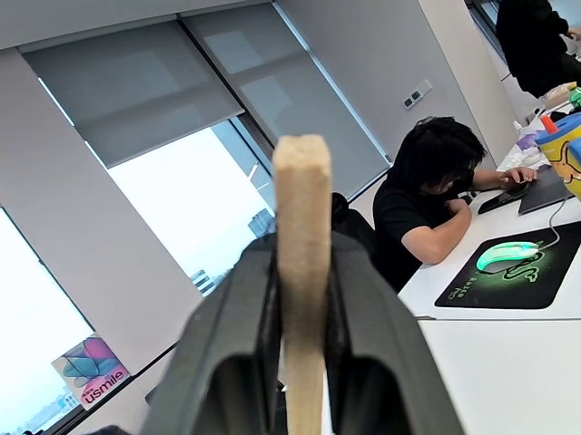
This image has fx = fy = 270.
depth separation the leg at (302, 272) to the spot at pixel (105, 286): 138 centimeters
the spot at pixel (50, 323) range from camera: 143 centimeters
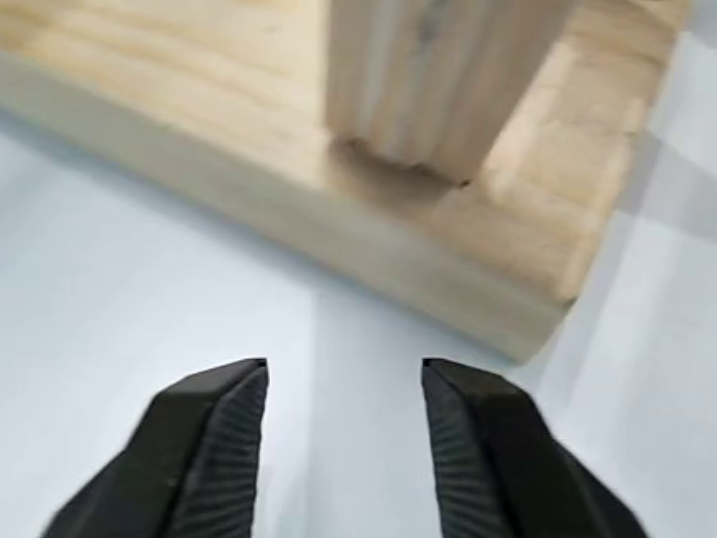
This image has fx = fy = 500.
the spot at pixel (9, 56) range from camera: 16 centimeters
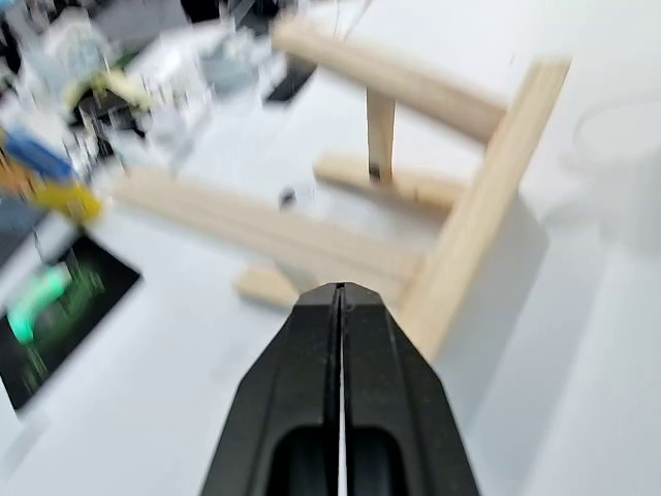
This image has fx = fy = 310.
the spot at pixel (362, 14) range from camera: 61 centimeters
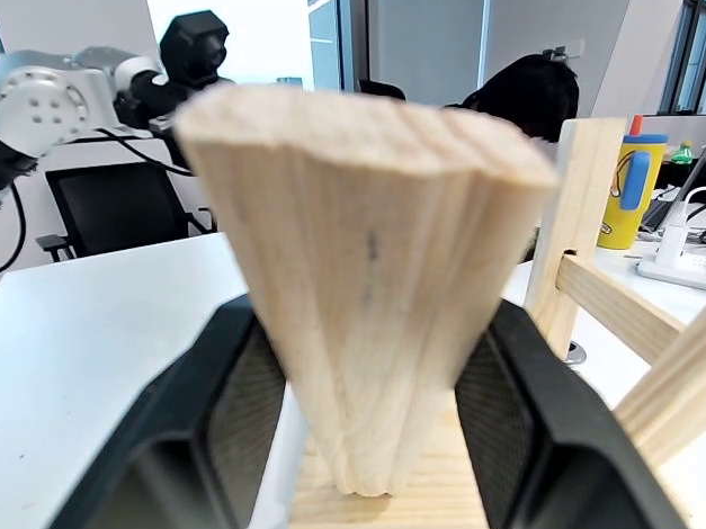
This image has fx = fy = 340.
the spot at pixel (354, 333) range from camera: 6 centimeters
